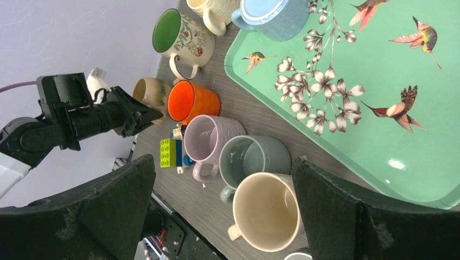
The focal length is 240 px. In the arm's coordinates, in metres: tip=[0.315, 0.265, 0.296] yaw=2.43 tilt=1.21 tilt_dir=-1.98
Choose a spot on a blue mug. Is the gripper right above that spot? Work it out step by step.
Blue mug: pixel (276, 17)
Where the gripper would land: (335, 175)
Offset right in the image ≈ -0.041 m
Offset up in the image ≈ 0.248 m
Image right, in the arm's axes = (cos(yaw), sin(yaw)) = (cos(2.43), sin(2.43)) = (-0.757, 0.653)
Image up, in the arm's axes = (-sin(yaw), cos(yaw)) = (-0.653, -0.757)
Move = offset right × image right + offset up × image up = -0.041 × (-0.757, 0.653) + 0.248 × (-0.653, -0.757) = (-0.131, -0.215) m
New position = tip + move = (0.315, 0.265) + (-0.131, -0.215) = (0.184, 0.050) m
Distance to move = √((-0.131)² + (-0.215)²) = 0.252 m
Lined up (within 0.02 m)? 0.252 ≥ 0.02, so no
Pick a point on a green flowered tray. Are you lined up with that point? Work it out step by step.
Green flowered tray: pixel (340, 78)
Where the gripper would land: (335, 175)
Offset right in the image ≈ 0.026 m
Offset up in the image ≈ 0.152 m
Image right, in the arm's axes = (cos(yaw), sin(yaw)) = (cos(2.43), sin(2.43)) = (-0.757, 0.653)
Image up, in the arm's axes = (-sin(yaw), cos(yaw)) = (-0.653, -0.757)
Move = offset right × image right + offset up × image up = 0.026 × (-0.757, 0.653) + 0.152 × (-0.653, -0.757) = (-0.119, -0.098) m
New position = tip + move = (0.315, 0.265) + (-0.119, -0.098) = (0.196, 0.167) m
Distance to move = √((-0.119)² + (-0.098)²) = 0.154 m
Lined up (within 0.02 m)? 0.154 ≥ 0.02, so no
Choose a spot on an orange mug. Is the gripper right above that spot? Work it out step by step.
Orange mug: pixel (193, 101)
Where the gripper would land: (335, 175)
Offset right in the image ≈ -0.229 m
Offset up in the image ≈ 0.150 m
Image right, in the arm's axes = (cos(yaw), sin(yaw)) = (cos(2.43), sin(2.43)) = (-0.757, 0.653)
Image up, in the arm's axes = (-sin(yaw), cos(yaw)) = (-0.653, -0.757)
Move = offset right × image right + offset up × image up = -0.229 × (-0.757, 0.653) + 0.150 × (-0.653, -0.757) = (0.075, -0.263) m
New position = tip + move = (0.315, 0.265) + (0.075, -0.263) = (0.390, 0.002) m
Distance to move = √(0.075² + (-0.263)²) = 0.273 m
Lined up (within 0.02 m)? 0.273 ≥ 0.02, so no
